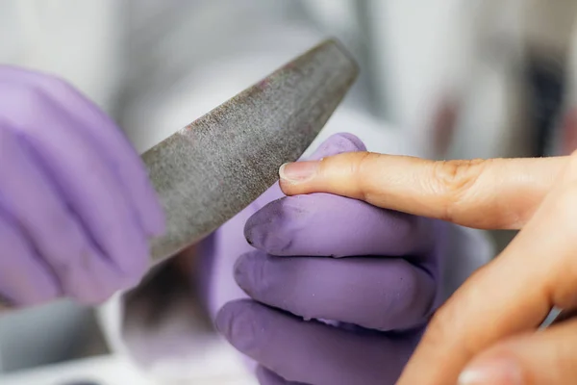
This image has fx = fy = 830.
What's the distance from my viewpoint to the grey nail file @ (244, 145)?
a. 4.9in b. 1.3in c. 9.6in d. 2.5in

c

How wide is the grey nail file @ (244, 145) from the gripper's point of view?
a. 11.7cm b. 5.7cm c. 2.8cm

c

